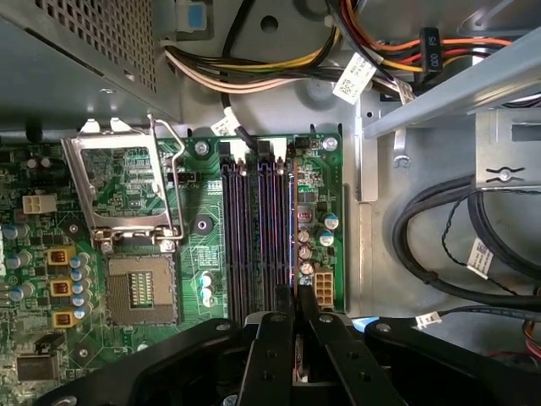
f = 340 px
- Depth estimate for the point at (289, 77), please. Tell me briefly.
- Depth: 18.5 cm.
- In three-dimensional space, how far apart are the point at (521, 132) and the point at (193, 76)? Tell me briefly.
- ~15.7 cm
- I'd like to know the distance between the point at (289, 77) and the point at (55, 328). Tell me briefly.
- They're about 19.9 cm apart.
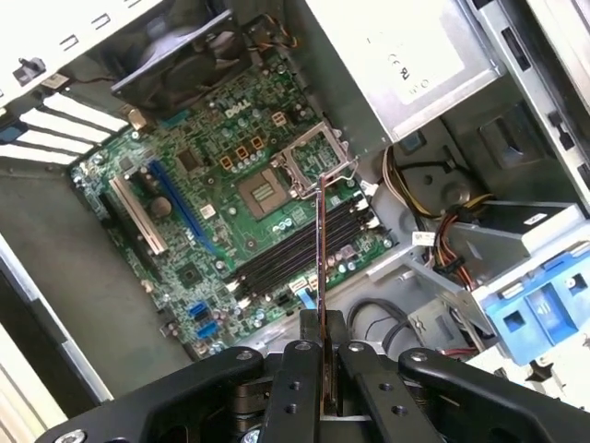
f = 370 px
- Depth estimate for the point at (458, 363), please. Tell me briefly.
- Depth: 11.0 cm.
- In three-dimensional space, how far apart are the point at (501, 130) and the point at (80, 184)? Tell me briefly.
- ~37.4 cm
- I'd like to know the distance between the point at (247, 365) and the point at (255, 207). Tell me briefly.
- They're about 26.8 cm apart.
